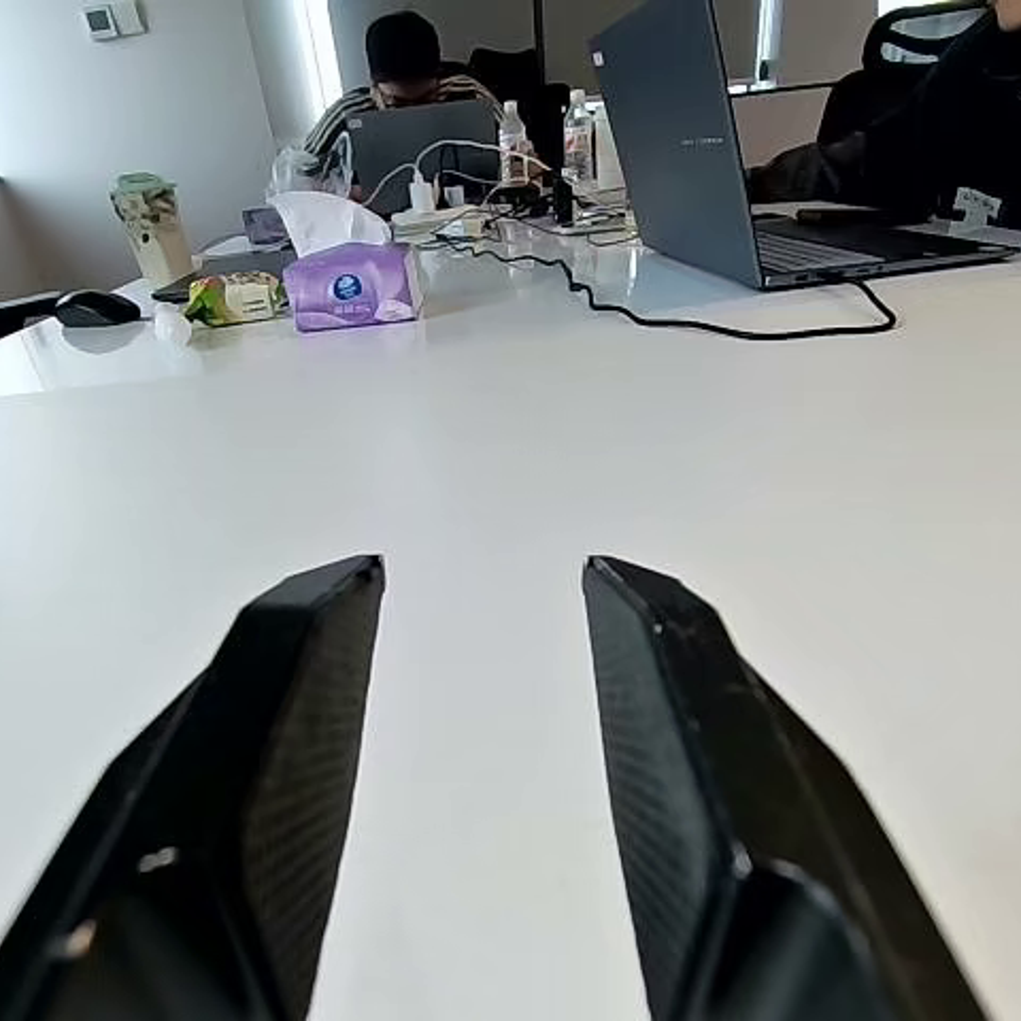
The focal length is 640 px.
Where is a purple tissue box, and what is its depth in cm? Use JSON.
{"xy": [349, 286], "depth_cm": 64.2}
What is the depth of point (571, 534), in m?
0.276
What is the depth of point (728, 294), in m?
0.599
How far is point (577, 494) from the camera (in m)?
0.308
